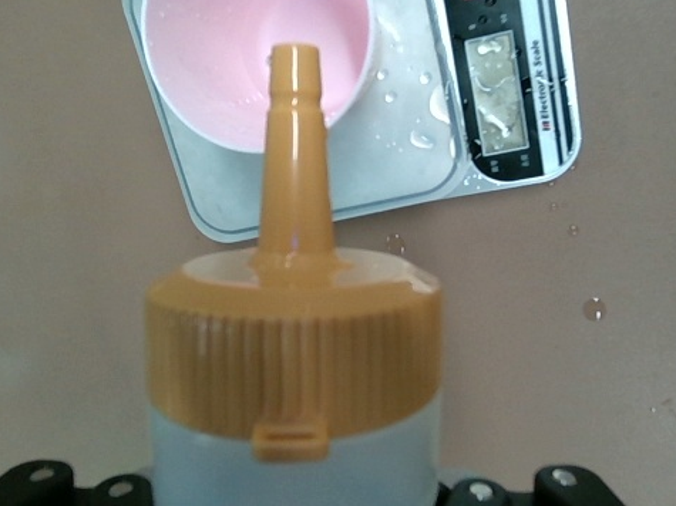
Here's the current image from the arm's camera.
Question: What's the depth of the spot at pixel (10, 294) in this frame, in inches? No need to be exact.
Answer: It's 15 in away.

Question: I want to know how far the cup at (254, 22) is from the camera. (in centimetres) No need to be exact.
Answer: Its depth is about 23 cm.

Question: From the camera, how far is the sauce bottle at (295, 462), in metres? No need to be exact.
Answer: It's 0.08 m away.

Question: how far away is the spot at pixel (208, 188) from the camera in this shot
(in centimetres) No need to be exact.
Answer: 28 cm.

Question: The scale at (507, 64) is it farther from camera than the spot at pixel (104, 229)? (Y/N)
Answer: N

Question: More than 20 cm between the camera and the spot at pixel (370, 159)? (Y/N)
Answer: Y

